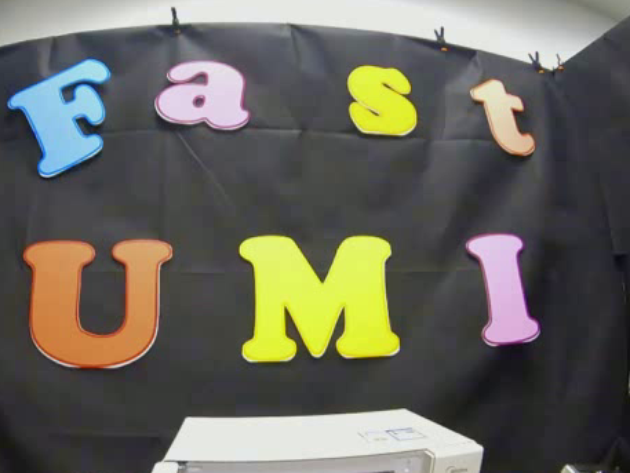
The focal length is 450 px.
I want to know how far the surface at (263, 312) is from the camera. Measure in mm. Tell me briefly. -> The depth of the surface at (263, 312) is 843 millimeters.
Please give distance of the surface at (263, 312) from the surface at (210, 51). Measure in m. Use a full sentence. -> The segment joining the surface at (263, 312) and the surface at (210, 51) has a length of 0.738 meters.
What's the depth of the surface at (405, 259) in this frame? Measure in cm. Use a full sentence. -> The estimated depth of the surface at (405, 259) from the camera is 94.5 centimeters.
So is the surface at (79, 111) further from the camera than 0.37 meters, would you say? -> Yes.
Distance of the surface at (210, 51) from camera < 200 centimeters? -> Yes.
